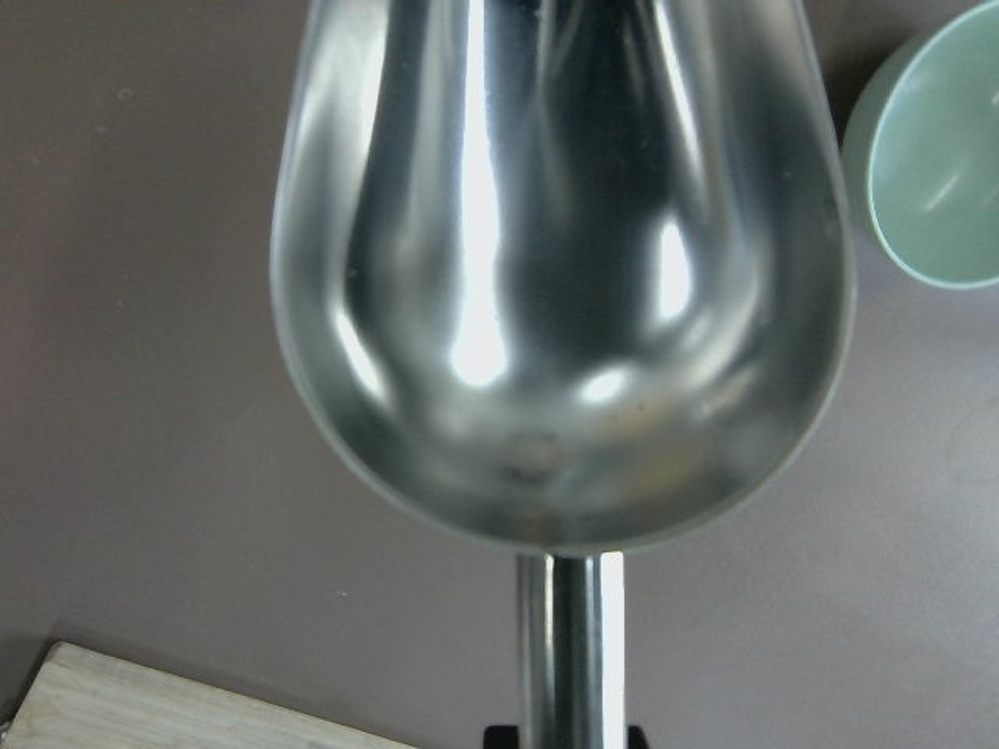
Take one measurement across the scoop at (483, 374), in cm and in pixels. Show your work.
Actual size ≈ 10.6 cm
Opposite edges: (292, 374), (834, 374)
Size in pixels = 834 - 292 = 542 px
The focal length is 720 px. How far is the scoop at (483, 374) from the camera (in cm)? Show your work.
Depth = focal length × actual size / size in pixels = 720 × 10.6 / 542 = 14.1 cm
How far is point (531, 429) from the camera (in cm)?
12.7
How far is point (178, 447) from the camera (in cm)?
37.9
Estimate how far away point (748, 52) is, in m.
0.195
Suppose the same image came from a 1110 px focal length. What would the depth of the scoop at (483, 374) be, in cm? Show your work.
Depth = focal length × actual size / size in pixels = 1110 × 10.6 / 542 = 21.7 cm
